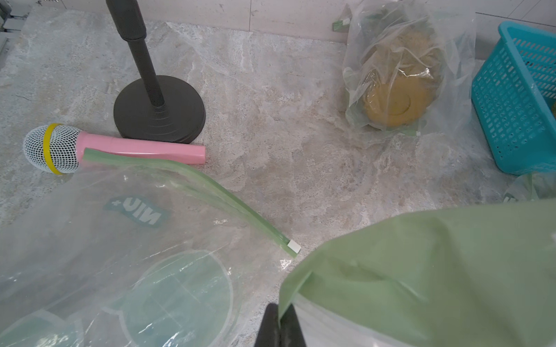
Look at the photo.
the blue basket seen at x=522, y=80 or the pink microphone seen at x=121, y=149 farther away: The blue basket.
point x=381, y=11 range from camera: 393 millimetres.
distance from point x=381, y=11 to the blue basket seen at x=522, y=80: 233 millimetres.
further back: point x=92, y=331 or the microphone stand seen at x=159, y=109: The microphone stand seen at x=159, y=109.
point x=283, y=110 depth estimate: 359 millimetres.
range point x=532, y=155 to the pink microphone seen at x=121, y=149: 555 millimetres.
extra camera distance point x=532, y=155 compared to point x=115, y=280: 106 millimetres.
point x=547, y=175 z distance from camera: 337 millimetres.
